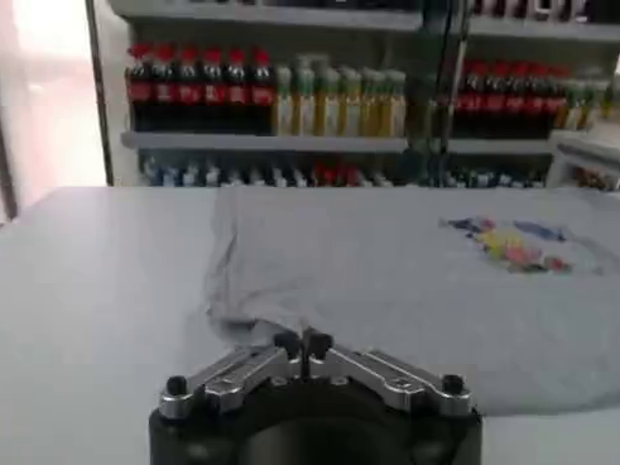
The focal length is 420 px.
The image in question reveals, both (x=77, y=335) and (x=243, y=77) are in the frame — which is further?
(x=243, y=77)

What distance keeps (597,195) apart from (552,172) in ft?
2.48

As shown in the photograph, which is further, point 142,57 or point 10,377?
point 142,57

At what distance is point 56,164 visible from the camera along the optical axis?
177.5 centimetres

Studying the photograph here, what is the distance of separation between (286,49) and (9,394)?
1.52 meters

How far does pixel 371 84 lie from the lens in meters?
1.31

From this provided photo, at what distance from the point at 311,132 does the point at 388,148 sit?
0.26 metres

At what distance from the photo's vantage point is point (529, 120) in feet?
4.79

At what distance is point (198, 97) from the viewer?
121.2 centimetres

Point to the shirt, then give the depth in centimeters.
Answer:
(440, 291), 35.8 centimeters

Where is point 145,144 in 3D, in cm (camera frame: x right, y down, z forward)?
(-49.4, -26.4, 121.8)

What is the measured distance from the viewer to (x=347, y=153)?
1546 millimetres

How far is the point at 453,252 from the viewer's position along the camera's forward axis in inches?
17.09

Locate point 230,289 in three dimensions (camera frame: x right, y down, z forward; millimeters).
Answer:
(-65, 46, 332)

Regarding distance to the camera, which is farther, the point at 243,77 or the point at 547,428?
the point at 243,77

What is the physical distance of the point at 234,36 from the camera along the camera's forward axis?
146.2 cm

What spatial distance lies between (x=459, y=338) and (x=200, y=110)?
1126 millimetres

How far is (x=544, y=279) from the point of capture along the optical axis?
0.39m
